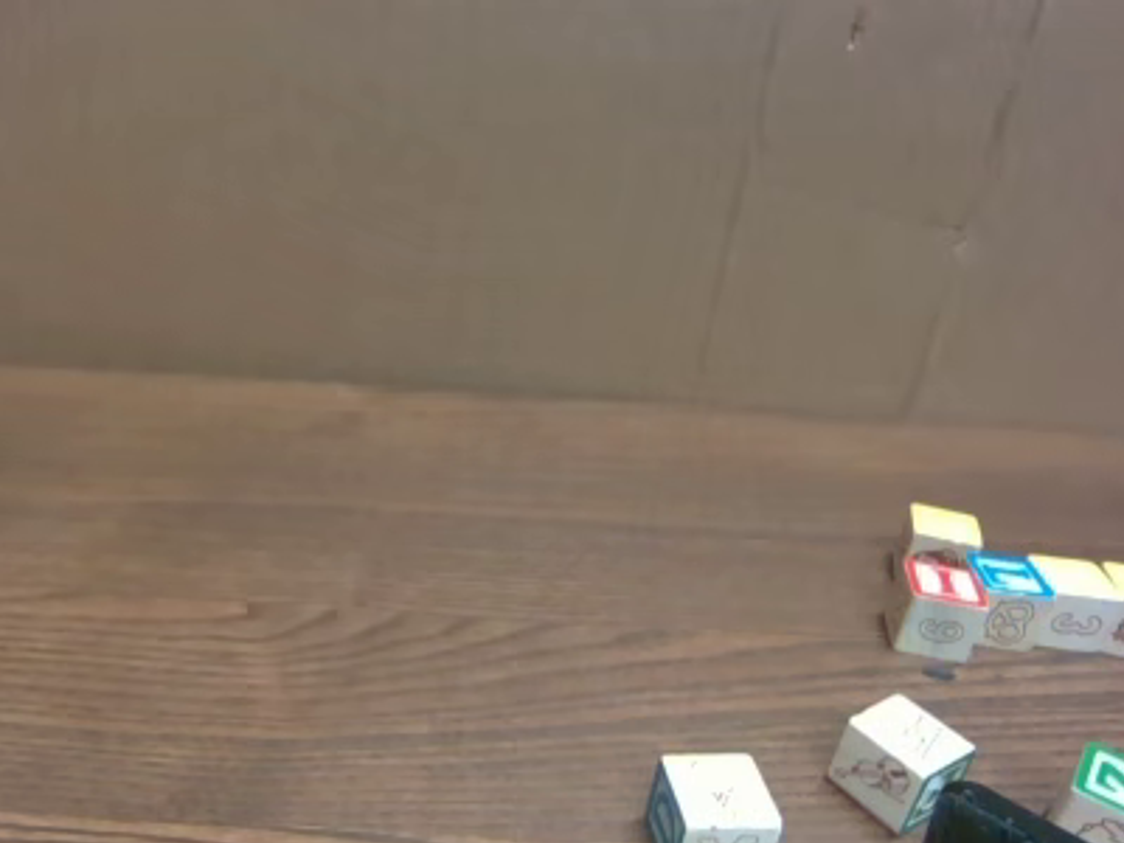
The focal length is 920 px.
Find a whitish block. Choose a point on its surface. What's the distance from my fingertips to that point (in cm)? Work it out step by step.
Where the fingertips would meet: pixel (419, 831), depth ~ 9.5 cm
Whitish block: pixel (712, 810), depth ~ 27.7 cm
Ahead = object depth - fingertip depth = 27.7 - 9.5 = 18.2 cm
Right of the fingertips ~ 8.7 cm
Down from the fingertips ~ 5.8 cm
Total distance = sqrt(ahead**2 + right**2 + down**2) = sqrt(18.2**2 + 8.7**2 + 5.8**2) = 21.0 cm
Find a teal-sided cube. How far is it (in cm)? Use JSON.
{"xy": [1122, 810], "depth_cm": 28.5}
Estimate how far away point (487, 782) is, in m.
0.32
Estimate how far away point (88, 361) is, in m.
0.63
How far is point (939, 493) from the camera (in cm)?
52.8
